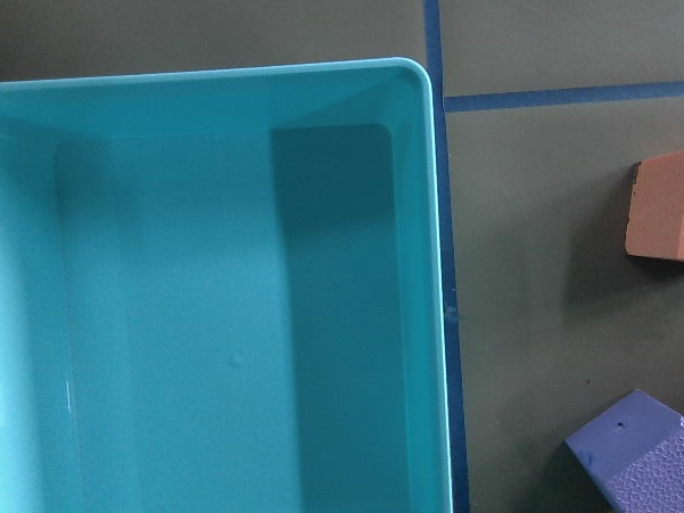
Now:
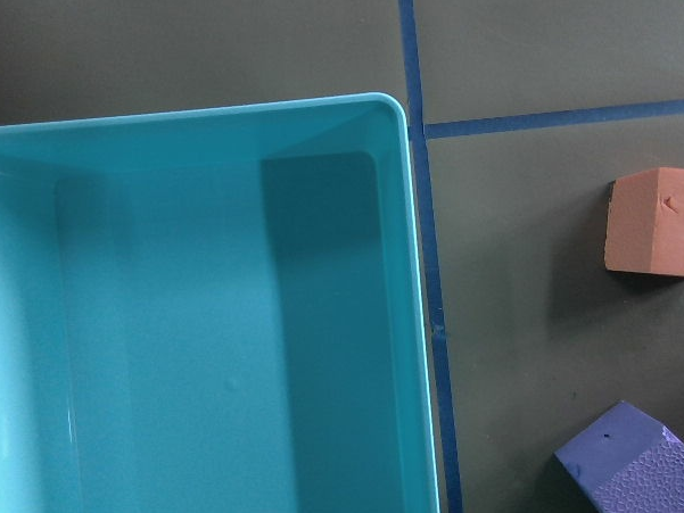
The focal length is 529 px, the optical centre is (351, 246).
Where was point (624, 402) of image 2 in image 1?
[639, 390]
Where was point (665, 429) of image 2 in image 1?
[683, 420]
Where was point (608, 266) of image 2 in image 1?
[629, 251]
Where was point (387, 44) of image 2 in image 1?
[407, 10]
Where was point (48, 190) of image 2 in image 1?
[47, 155]
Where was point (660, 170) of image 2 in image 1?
out of view
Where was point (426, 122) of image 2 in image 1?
[445, 94]
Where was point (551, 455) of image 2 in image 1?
[561, 442]
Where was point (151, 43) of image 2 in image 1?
[158, 2]
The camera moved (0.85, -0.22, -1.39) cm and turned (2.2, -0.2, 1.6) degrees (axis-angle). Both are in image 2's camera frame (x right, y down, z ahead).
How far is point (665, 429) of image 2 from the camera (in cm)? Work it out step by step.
In image 1: (683, 420)
Lens distortion: small
With the camera's turn undone = (683, 420) rotated by (-2.2, 0.2, -1.6) degrees = (695, 434)
Parallax in x = 695 - 665 = 30 px
Pixels from centre = 695 - 351 = 344 px
Depth = (focal length * move right - pixels from centre * move ahead) / parallax = (529 * 0.85 - 344 * (-1.39)) / 30 = (449.65 - (-478.16)) / 30 = 927.81 / 30 = 30.9 cm
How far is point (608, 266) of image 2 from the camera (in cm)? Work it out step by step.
In image 1: (629, 251)
Lens distortion: small
With the camera's turn undone = (629, 251) rotated by (-2.2, 0.2, -1.6) degrees = (632, 264)
Parallax in x = 632 - 608 = 24 px
Pixels from centre = 632 - 351 = 281 px
Depth = (focal length * move right - pixels from centre * move ahead) / parallax = (529 * 0.85 - 281 * (-1.39)) / 24 = (449.65 - (-390.59)) / 24 = 840.24 / 24 = 35.0 cm
